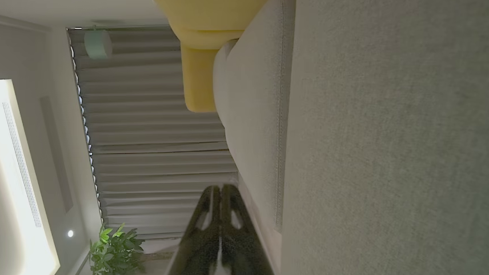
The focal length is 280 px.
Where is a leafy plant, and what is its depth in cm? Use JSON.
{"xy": [115, 255], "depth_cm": 335.3}
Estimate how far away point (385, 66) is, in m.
0.17
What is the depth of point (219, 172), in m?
3.98
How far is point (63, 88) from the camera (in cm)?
348.0
